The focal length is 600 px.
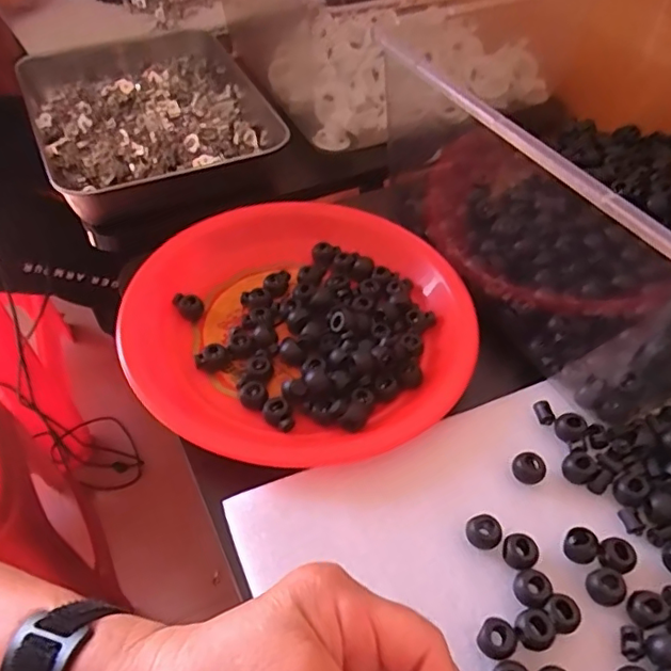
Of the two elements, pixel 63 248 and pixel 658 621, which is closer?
pixel 658 621

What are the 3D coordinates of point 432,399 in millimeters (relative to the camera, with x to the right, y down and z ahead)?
(58, 39, 363)

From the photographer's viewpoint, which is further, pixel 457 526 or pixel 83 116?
pixel 83 116

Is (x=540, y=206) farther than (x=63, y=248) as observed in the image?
No

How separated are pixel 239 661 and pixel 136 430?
1014 mm

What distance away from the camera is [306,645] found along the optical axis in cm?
21.1

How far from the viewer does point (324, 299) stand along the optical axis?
418 mm

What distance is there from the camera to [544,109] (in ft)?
2.07

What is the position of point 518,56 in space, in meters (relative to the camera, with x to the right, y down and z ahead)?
(0.187, -0.286, 0.640)

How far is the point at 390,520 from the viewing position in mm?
318

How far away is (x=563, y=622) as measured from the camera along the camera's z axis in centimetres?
28.3

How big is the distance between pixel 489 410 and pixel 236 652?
219 mm

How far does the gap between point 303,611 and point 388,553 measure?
9.5 cm

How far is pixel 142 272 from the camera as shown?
1.367 ft

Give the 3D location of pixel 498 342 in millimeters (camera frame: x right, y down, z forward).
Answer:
(108, 5, 409)

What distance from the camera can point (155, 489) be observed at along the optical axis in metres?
1.15

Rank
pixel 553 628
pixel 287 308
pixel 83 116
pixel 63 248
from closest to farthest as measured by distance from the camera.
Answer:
pixel 553 628 → pixel 287 308 → pixel 83 116 → pixel 63 248

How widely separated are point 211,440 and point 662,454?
0.831 ft

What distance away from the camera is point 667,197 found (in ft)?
1.46

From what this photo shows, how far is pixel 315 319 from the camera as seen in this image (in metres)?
0.40

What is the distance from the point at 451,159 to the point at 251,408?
278 mm

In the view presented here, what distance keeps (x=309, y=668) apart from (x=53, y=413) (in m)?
1.01

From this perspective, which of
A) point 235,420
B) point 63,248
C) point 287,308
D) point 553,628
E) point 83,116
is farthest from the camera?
point 63,248
